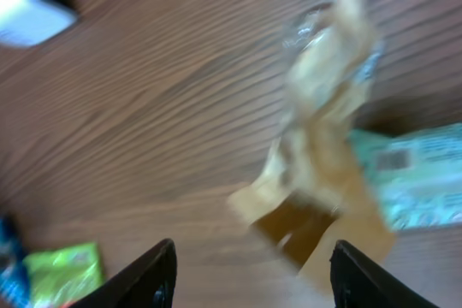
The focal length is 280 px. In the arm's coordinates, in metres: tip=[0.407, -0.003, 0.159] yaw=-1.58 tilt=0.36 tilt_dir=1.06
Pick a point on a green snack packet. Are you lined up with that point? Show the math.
Green snack packet: pixel (65, 276)
Where the gripper would land: (311, 147)
Offset right in the image ~ -0.321 m
Offset up in the image ~ -0.208 m
Image right, in the arm's axes = (cos(yaw), sin(yaw)) = (cos(-1.58), sin(-1.58)) = (-0.009, -1.000)
Image up, in the arm's axes = (-sin(yaw), cos(yaw)) = (1.000, -0.009)
Move = offset right * image right + offset up * image up = -0.321 * (-0.009, -1.000) + (-0.208) * (1.000, -0.009) = (-0.205, 0.323) m
Goal = tip + move = (0.407, -0.003) + (-0.205, 0.323) = (0.202, 0.320) m
Distance to move = sqrt((-0.205)**2 + 0.323**2) = 0.383 m
Lined up (within 0.02 m)? 0.383 >= 0.02, so no
